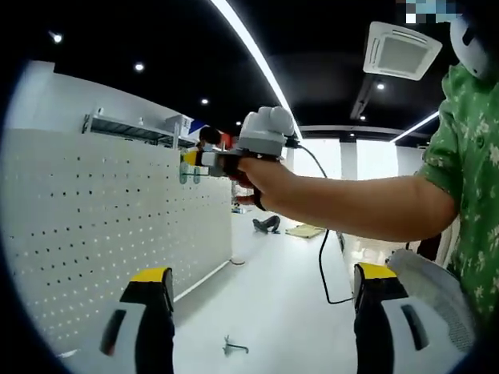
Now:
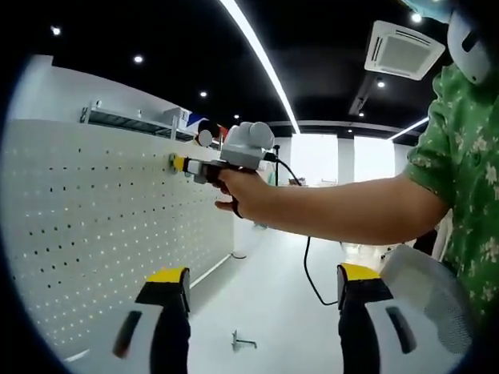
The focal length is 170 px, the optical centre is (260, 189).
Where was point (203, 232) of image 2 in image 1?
[199, 238]
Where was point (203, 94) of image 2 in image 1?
[204, 102]
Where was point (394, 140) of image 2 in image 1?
[396, 142]
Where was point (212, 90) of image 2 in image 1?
[213, 97]
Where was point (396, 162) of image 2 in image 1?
[399, 164]
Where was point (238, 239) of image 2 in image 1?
[236, 246]
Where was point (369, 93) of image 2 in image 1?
[369, 95]
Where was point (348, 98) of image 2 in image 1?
[348, 102]
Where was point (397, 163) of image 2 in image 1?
[401, 166]
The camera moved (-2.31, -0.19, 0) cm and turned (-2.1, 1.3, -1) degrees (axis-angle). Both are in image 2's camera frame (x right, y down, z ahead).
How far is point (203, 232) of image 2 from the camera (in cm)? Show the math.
Same point in image 1: (199, 238)
Lens distortion: small
With the camera's turn undone = (199, 238) rotated by (2.1, -1.3, 1) degrees = (194, 231)
Shift in x = 194 - 203 = -9 px, too small to triangulate
Depth by eye: about 43.9 cm
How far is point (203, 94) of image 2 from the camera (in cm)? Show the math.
Same point in image 1: (204, 102)
Lens distortion: too large to triangulate
Depth by eye: about 326.2 cm
